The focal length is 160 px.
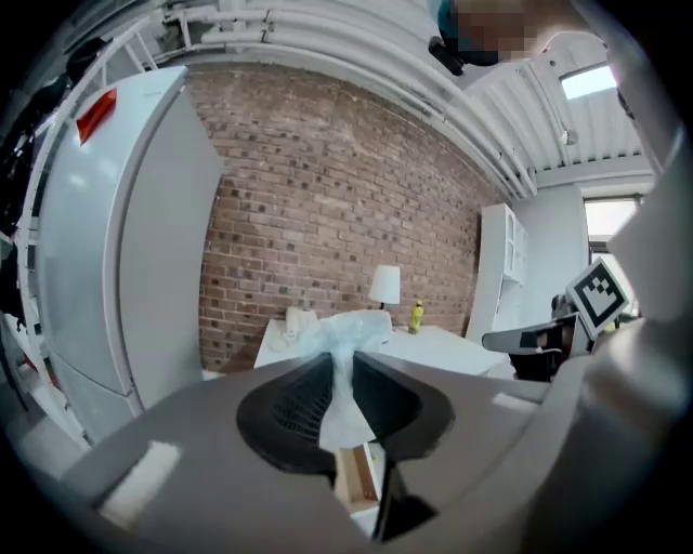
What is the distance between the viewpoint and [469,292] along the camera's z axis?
1.44 m

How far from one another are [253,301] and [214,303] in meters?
0.22

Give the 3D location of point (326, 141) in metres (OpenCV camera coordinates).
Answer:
(-0.104, -0.832, 0.845)

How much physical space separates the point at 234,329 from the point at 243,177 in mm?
822

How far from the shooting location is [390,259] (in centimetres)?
105.8

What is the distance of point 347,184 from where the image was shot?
0.92 meters

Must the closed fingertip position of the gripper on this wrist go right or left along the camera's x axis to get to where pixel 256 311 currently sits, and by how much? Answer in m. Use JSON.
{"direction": "left", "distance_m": 0.475}

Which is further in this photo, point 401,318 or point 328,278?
point 401,318

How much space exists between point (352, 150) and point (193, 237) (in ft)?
3.32

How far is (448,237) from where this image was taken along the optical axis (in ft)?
4.12

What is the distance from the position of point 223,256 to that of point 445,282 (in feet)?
5.25

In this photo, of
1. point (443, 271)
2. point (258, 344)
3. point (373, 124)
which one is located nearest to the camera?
point (258, 344)

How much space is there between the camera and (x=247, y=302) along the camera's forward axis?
0.79 m

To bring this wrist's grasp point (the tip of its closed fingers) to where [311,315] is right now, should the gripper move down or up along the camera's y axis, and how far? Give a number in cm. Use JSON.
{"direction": "down", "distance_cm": 16.1}

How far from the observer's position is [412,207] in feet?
3.58

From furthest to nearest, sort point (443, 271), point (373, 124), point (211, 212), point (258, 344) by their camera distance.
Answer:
point (443, 271) > point (373, 124) > point (258, 344) > point (211, 212)

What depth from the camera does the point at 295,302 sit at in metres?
0.87

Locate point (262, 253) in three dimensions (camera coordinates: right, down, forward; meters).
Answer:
(-0.419, -0.112, 0.797)

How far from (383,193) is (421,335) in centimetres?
96.2

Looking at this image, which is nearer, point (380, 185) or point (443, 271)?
point (380, 185)

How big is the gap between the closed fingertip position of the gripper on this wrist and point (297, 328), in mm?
653

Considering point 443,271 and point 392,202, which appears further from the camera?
point 443,271

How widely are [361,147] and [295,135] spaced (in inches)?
16.93

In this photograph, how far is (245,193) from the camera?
28.89 inches

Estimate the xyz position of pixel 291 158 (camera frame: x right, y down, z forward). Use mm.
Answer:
(-293, -665, 793)

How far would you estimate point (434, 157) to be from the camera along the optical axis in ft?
3.80

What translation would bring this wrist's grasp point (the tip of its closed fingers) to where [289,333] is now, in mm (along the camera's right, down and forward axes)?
(-240, 200, 556)
